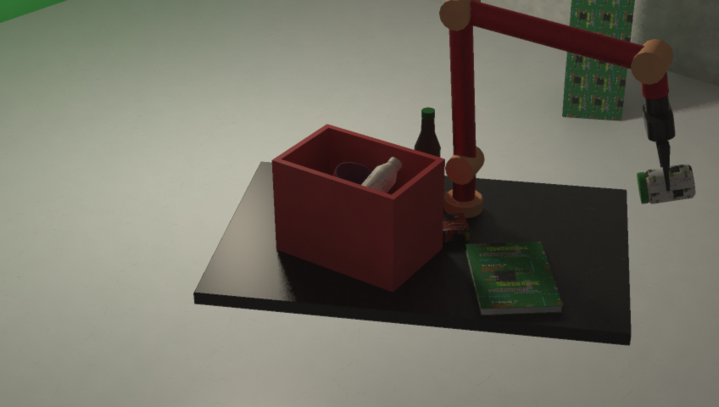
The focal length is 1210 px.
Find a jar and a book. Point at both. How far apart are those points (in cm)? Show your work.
Jar: pixel (657, 185), depth ≈ 249.2 cm
Book: pixel (513, 279), depth ≈ 249.6 cm
Difference in the image plane ≈ 35.3 cm
Depth difference = 249.6 - 249.2 = 0.4 cm
Total distance = sqrt(difference in the image plane^2 + depth difference^2) = sqrt(35.3^2 + 0.4^2) = 35.3 cm
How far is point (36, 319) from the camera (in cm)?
349.0
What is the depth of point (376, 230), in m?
2.44
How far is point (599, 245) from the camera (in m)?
2.64
